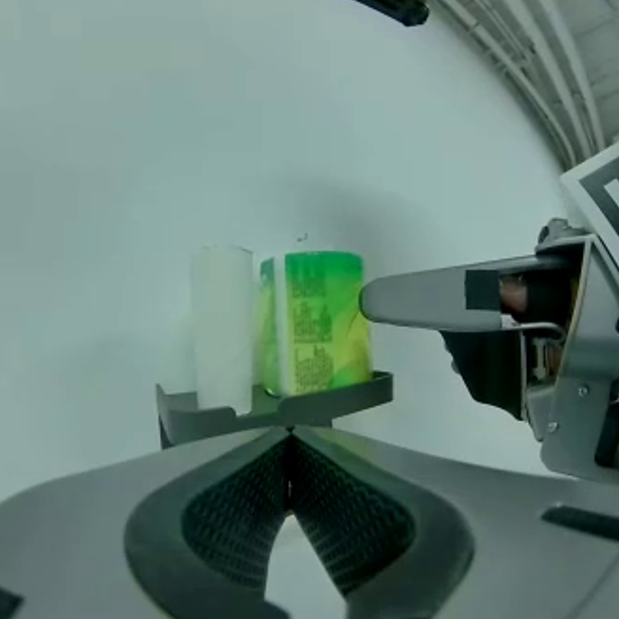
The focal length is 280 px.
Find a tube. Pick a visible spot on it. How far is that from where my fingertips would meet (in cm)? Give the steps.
Where the fingertips would meet: pixel (312, 415), depth ≈ 11.0 cm
Tube: pixel (225, 327), depth ≈ 16.1 cm
Ahead = object depth - fingertip depth = 16.1 - 11.0 = 5.1 cm
Right of the fingertips ≈ -4.7 cm
Down from the fingertips ≈ -2.8 cm
Total distance = √(ahead² + right² + down²) = √(5.1² + (-4.7)² + (-2.8)²) = 7.5 cm
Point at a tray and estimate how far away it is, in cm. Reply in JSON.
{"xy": [333, 399], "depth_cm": 17.1}
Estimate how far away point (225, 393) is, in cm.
15.5
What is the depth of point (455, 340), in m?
0.163
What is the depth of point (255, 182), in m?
0.283
